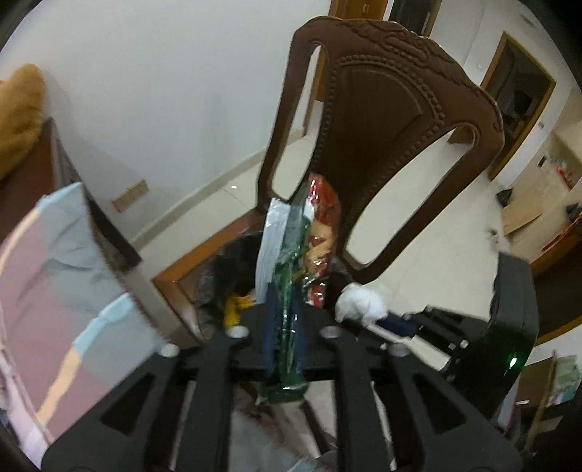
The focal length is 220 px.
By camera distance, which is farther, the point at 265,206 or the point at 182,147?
the point at 182,147

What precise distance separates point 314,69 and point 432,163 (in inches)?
61.15

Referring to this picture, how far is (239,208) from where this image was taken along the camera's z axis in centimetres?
125.6

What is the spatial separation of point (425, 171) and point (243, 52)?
6.046 feet

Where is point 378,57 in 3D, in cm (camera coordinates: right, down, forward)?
(16.8, -30.8, 27.0)

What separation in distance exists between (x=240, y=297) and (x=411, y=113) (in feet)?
1.45

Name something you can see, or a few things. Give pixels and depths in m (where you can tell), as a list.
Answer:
- tissue ball [360,303]: 0.171 m
- flattened snack bag [309,247]

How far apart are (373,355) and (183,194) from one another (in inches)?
45.84

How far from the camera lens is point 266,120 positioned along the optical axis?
1186 mm

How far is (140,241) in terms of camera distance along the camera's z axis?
39.29 inches

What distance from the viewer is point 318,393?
0.80 m

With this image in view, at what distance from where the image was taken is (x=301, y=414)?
72.3 centimetres

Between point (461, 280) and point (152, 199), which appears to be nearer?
point (152, 199)

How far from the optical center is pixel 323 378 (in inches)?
2.72

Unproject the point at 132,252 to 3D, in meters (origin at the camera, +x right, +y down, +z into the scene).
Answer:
(-0.705, 0.087, 0.884)

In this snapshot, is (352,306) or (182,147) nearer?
(352,306)

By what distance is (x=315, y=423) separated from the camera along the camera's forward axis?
2.110 ft

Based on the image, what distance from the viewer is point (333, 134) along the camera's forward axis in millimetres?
419
